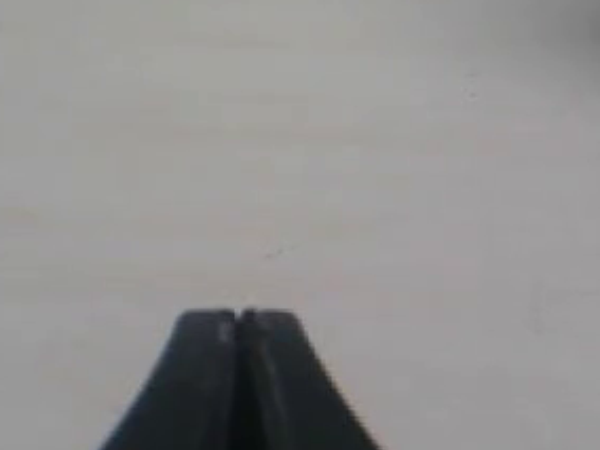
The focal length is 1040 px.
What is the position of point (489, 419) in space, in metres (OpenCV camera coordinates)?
(0.059, 0.060, 0.340)

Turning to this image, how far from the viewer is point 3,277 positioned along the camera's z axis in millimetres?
372

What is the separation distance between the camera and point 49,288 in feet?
1.213

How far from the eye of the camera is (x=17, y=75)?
0.465 m

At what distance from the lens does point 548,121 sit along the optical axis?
461 millimetres

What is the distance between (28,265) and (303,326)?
0.102 m

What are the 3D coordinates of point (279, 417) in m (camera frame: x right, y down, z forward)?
(-0.002, 0.017, 0.093)

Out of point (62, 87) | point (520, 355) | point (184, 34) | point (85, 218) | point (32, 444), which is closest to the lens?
point (32, 444)

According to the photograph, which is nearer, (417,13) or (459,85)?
(459,85)

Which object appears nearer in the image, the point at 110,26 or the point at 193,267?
the point at 193,267

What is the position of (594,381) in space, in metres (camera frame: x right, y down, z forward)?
(0.095, 0.050, 0.354)

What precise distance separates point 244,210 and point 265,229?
0.013 meters

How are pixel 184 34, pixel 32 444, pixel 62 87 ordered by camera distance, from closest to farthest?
pixel 32 444, pixel 62 87, pixel 184 34

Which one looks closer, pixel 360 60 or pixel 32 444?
pixel 32 444

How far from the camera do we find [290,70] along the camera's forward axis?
480 millimetres

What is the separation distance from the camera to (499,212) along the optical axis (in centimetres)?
41.4

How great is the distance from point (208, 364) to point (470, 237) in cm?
31.0

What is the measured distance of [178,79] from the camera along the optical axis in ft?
1.544

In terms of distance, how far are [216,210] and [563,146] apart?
153mm

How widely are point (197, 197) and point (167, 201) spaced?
0.039ft

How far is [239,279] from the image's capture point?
1.241ft

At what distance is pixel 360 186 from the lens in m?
0.421

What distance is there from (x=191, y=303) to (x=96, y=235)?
50 millimetres
